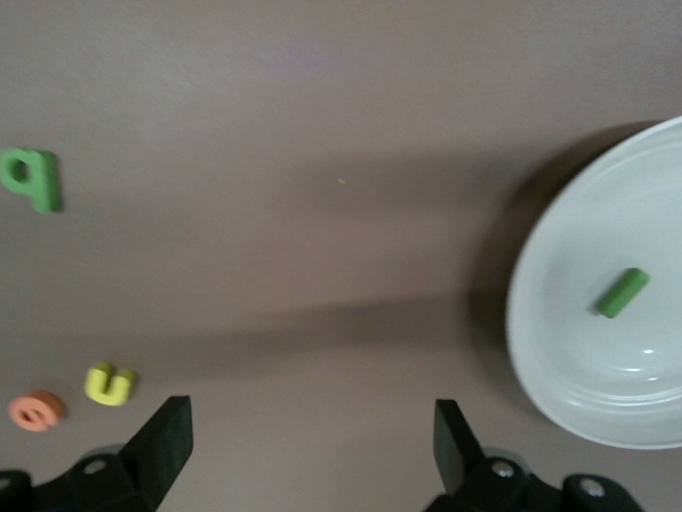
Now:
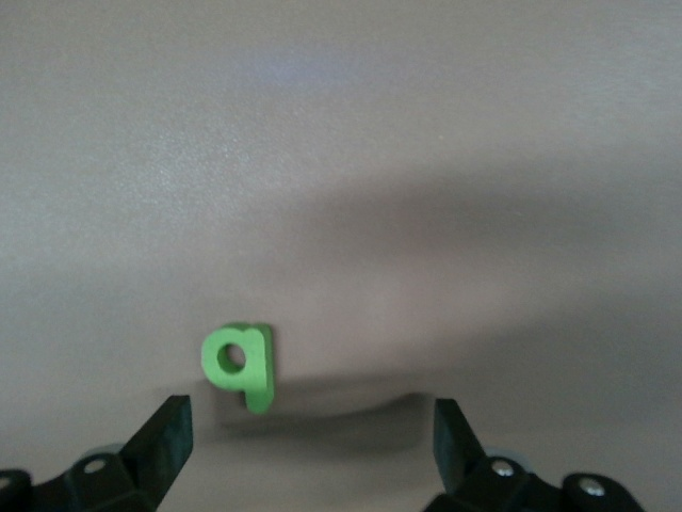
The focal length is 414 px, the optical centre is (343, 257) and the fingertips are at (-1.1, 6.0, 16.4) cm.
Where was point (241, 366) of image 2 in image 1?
[28, 177]
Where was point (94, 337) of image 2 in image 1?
out of view
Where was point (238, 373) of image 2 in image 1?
[24, 182]
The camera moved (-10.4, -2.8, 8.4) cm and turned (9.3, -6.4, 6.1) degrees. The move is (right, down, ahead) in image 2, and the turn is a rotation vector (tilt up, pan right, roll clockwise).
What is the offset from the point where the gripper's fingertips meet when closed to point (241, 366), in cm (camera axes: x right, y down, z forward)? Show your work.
Match in image 1: (28, 177)
Lens distortion: small
Corrected for the turn = (28, 177) rotated by (-9.3, 6.4, -6.1) degrees = (96, 277)
Shift in x = 96 - 241 = -145 px
Pixels from centre = 96 - 343 = -247 px
Depth = (focal length * move right - pixels from centre * move ahead) / shift = (414 * (-10.4) - (-247) * 8.4) / (-145) = (-4305.6 - (-2074.8)) / (-145) = -2230.8 / (-145) = 15.4 cm
Right of the camera = (x - centre x) * depth / focal length = (241 - 343) * 15.4 / 414 = -3.8 cm
Down from the camera = (y - centre y) * depth / focal length = (366 - 257) * 15.4 / 414 = 4.1 cm
From the fingertips = (right, down, depth) - fingertips = (-3.8, 4.1, 15.4) - (-1.1, 6.0, 16.4) = (-2.7, -1.9, -1.0) cm
Between the fingers? no
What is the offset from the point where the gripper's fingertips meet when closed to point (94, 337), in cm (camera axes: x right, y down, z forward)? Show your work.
Match in image 1: out of view, so can't triangulate
Depth by eye ≈ 15.9 cm
Right of the camera = (x - centre x) * depth / focal length = (94 - 343) * 15.9 / 414 = -9.6 cm
Down from the camera = (y - centre y) * depth / focal length = (337 - 257) * 15.9 / 414 = 3.1 cm
From the fingertips = (right, down, depth) - fingertips = (-9.6, 3.1, 15.9) - (-1.1, 6.0, 16.4) = (-8.5, -2.9, -0.5) cm
Between the fingers? no
